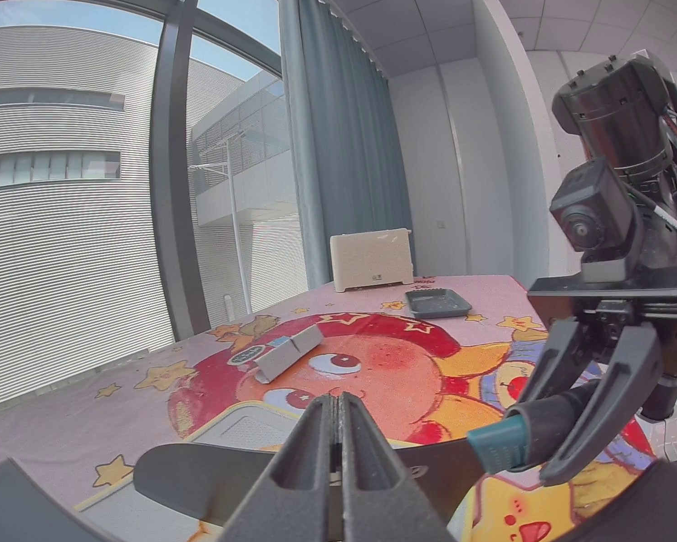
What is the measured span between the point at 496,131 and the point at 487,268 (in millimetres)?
1705

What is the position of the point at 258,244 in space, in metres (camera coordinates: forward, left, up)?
(1.067, 0.373, 0.126)

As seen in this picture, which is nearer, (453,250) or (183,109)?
(183,109)

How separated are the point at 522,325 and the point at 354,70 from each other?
235.8cm

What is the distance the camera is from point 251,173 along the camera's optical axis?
3.390ft

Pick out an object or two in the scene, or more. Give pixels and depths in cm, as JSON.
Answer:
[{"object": "dark grey square plate", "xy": [437, 301], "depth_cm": 45.5}]

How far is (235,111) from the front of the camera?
0.940 metres

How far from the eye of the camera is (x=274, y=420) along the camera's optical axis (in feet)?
0.561

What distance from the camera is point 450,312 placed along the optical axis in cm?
37.3

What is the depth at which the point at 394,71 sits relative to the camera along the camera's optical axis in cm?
256.5

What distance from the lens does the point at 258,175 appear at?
3.510 ft

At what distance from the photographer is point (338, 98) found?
4.541 feet

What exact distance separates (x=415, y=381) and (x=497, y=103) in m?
3.252

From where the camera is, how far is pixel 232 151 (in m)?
0.963

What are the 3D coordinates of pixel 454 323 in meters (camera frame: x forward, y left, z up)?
(0.346, -0.183, -0.080)

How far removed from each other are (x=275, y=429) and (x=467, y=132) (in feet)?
11.226

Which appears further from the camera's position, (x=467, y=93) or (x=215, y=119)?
(x=467, y=93)

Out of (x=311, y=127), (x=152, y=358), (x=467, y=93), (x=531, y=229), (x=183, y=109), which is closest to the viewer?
(x=152, y=358)
